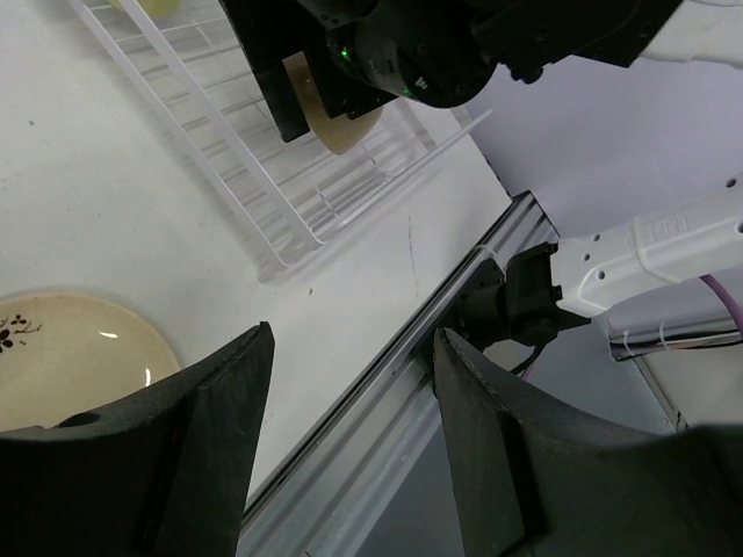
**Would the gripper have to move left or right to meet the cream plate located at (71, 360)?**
left

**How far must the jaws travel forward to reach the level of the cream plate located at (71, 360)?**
~0.067 m

